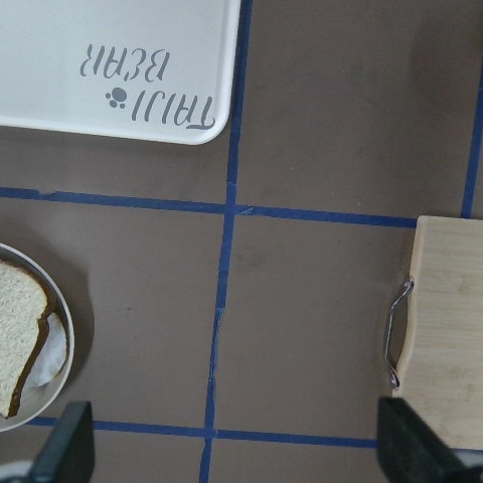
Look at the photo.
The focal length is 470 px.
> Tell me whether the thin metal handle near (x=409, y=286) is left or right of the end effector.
Should be right.
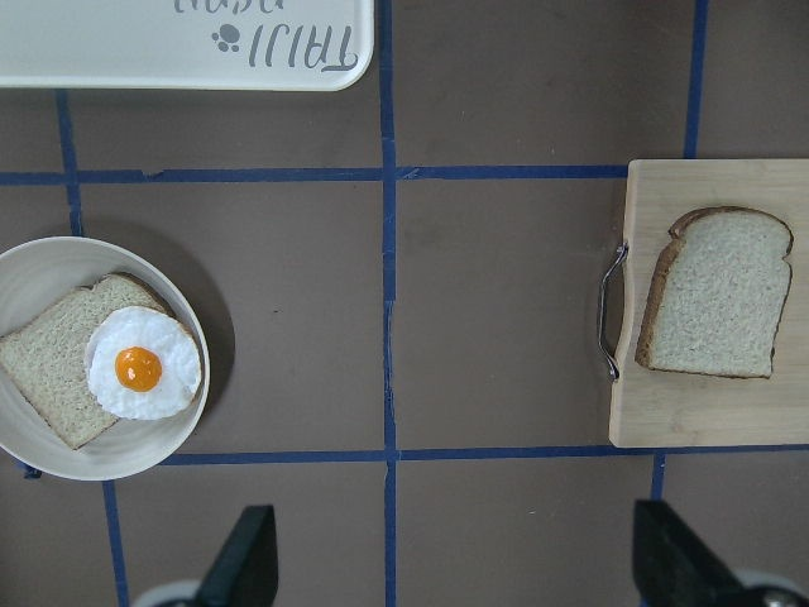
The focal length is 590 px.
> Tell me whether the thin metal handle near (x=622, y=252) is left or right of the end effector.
Should be right.
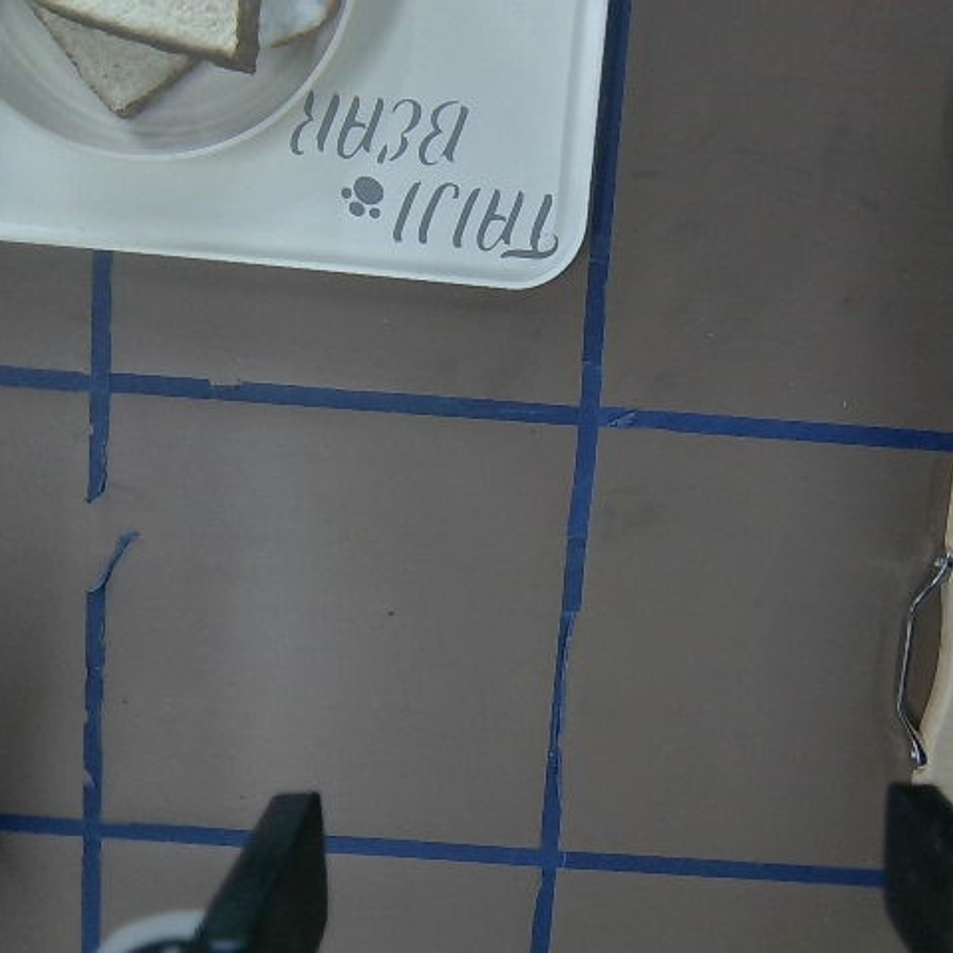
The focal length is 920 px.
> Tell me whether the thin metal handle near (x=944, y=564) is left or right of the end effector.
Should be right.
